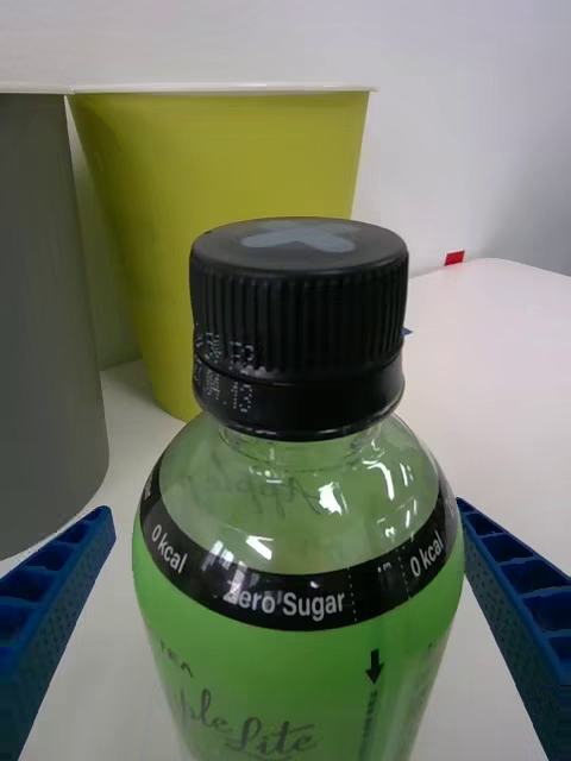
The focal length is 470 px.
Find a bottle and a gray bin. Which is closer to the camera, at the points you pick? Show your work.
Bottle: pixel (296, 561), depth ≈ 6.6 cm
Gray bin: pixel (52, 421), depth ≈ 25.6 cm
Compare the depths: 6.6 < 25.6
Closer: bottle
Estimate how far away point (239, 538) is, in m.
0.069
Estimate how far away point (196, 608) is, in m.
0.068
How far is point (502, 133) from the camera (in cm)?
62.7
